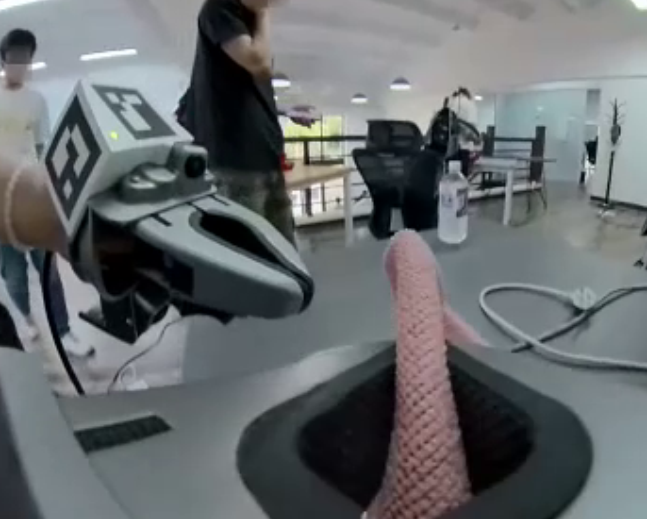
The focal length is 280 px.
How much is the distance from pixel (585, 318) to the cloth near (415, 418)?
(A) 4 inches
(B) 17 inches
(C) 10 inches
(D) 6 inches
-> (B)
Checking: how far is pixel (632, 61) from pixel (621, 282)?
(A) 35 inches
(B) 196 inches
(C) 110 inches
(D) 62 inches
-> (B)
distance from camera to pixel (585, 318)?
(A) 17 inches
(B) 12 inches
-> (B)
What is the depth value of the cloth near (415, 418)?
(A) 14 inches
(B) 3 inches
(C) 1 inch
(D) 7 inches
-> (B)
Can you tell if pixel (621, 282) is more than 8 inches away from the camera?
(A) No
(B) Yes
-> (B)
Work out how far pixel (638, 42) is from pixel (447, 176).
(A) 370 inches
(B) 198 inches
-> (B)
